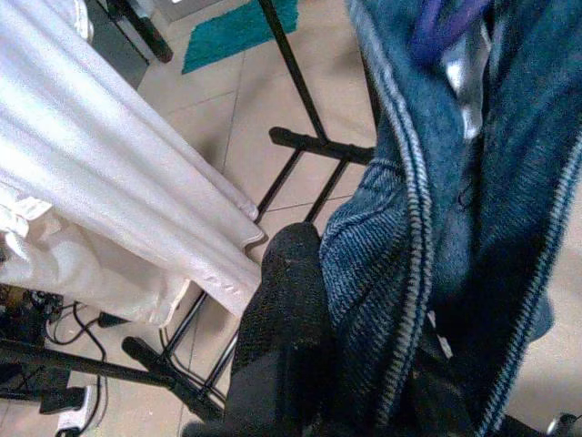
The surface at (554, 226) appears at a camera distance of 0.061 m.
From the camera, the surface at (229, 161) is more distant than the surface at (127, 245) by 0.601 m.
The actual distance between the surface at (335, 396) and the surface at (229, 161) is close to 1.035 m.
